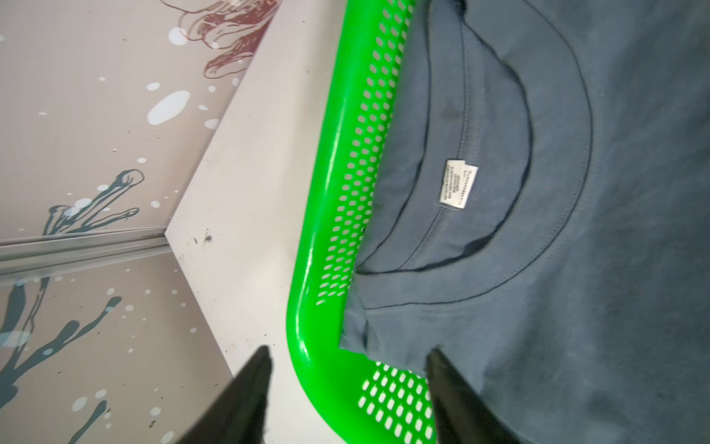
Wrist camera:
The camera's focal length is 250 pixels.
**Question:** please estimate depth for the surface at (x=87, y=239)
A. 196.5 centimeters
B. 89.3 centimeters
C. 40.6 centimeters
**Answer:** C

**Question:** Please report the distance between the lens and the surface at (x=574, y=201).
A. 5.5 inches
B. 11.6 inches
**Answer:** A

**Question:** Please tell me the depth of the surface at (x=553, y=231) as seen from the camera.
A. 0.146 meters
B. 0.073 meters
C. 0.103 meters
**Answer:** A

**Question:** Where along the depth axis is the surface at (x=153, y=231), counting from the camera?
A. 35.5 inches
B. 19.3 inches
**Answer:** B

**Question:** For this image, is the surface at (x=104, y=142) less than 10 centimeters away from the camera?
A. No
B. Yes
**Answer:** A

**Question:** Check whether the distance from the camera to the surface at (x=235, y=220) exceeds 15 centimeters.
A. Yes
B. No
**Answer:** A

